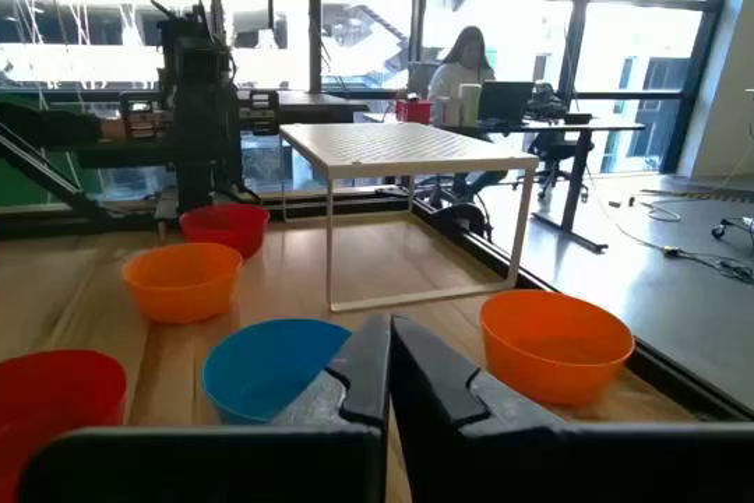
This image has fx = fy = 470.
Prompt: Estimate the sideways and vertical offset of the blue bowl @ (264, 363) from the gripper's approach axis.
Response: Move the gripper 3.1 inches left and 6.1 inches down.

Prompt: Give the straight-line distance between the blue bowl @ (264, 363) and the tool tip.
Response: Something like 11.1 inches.

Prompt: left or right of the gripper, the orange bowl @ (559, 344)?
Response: Going by the photo, right.

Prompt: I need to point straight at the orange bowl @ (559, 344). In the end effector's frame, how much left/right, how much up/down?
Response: Shift 7.0 inches right and 6.5 inches down.

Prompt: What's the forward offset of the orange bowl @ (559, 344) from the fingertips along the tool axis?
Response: Estimated 10.5 inches.

